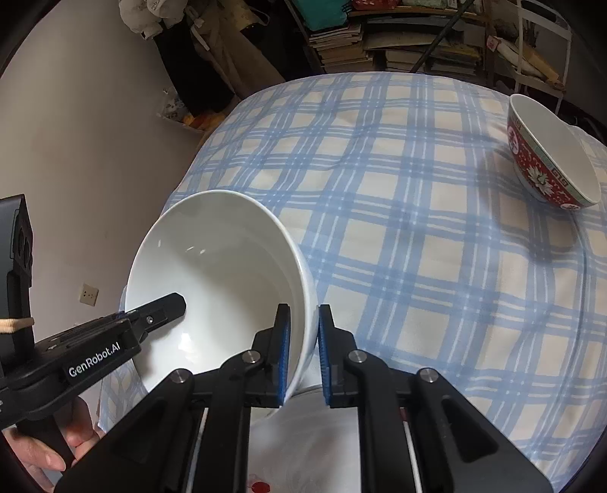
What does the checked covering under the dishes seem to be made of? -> Woven fabric
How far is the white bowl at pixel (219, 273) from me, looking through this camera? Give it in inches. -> approx. 6.5 inches
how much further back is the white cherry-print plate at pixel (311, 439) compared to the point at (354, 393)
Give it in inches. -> approx. 2.4 inches
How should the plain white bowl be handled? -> Hold it steadily by the rim and set it down gently so it doesn't chip.
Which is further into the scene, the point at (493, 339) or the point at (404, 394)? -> the point at (493, 339)
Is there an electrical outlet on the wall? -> Yes, there is an outlet low on the wall at the left.
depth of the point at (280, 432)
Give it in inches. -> approx. 5.0 inches
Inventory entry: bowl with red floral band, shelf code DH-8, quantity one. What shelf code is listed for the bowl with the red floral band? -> The listed shelf code is DH-8.
